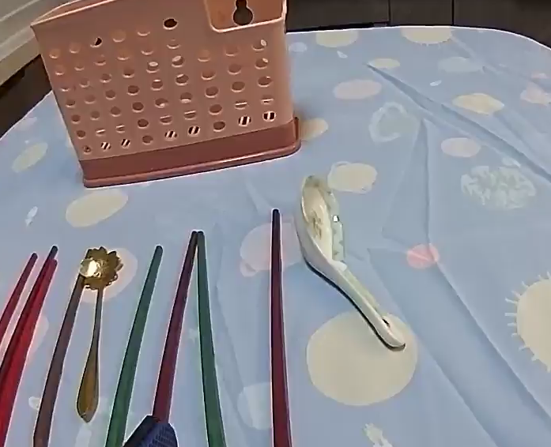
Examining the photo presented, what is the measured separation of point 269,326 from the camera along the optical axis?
24.2 centimetres

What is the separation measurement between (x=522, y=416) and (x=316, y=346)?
101 mm

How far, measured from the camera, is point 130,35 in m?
0.31

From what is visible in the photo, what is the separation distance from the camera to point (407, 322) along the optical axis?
229mm

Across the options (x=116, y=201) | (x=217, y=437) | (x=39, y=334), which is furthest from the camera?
(x=116, y=201)

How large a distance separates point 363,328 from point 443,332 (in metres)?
0.04

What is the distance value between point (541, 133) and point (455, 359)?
0.24 metres

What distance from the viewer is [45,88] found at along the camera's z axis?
907 mm

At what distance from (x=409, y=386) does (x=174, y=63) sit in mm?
260

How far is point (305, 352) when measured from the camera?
0.741ft

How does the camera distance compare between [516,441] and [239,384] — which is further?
[239,384]

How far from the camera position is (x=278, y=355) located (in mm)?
226

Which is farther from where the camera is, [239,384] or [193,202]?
[193,202]

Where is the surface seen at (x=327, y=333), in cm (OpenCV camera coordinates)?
(2.5, 5.3, 23.2)

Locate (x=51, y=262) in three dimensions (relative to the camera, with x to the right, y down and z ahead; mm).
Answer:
(-159, 23, 321)

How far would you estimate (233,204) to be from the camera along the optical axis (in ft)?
1.09

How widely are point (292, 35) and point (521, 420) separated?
533 millimetres

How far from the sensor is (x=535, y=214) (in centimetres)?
27.5

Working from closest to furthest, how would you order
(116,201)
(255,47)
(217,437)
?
(217,437), (255,47), (116,201)

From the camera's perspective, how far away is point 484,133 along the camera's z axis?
35.9 cm

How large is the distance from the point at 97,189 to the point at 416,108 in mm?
275

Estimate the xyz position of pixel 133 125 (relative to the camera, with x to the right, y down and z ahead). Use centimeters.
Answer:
(-11.0, -7.5, 35.9)
